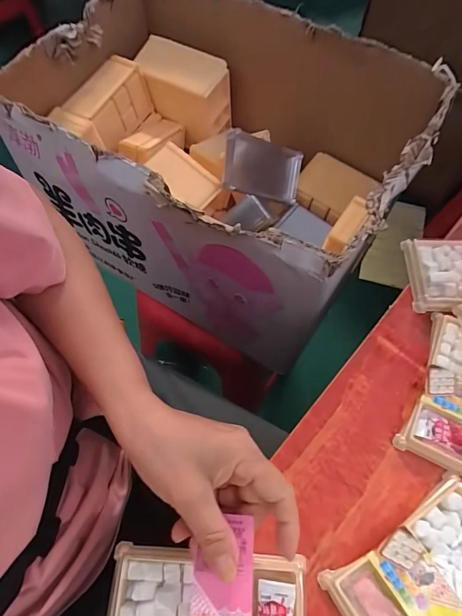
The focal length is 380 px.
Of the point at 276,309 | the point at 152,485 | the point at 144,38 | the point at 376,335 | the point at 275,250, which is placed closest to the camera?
the point at 152,485

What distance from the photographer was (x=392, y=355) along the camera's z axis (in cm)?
35.5

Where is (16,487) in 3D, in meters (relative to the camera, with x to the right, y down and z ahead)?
(-0.127, 0.107, 0.214)

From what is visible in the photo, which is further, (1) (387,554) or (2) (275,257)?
(2) (275,257)

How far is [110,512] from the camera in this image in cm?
31.6

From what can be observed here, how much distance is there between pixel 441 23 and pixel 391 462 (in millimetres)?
1250

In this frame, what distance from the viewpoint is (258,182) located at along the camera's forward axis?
68.9cm

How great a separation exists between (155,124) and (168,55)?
10.2 cm

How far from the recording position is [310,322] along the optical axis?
0.47 m

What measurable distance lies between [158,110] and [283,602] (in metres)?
0.72

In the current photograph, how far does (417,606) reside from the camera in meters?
0.25

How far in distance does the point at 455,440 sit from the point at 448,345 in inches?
3.31

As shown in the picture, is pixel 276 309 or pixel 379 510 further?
pixel 276 309

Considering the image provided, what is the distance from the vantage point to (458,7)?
3.478ft

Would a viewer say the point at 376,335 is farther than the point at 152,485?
Yes

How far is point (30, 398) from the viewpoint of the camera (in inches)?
8.65

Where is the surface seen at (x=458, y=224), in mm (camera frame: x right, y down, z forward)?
(244, -88, 431)

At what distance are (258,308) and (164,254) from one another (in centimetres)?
14.8

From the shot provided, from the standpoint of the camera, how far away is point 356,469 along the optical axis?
12.12 inches

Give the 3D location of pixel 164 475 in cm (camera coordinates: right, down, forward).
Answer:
(-4.1, 10.2, 22.4)

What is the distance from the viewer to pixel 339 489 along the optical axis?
0.30 metres

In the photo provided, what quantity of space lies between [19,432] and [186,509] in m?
0.11

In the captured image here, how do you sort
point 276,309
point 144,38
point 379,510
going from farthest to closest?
point 144,38 > point 276,309 > point 379,510
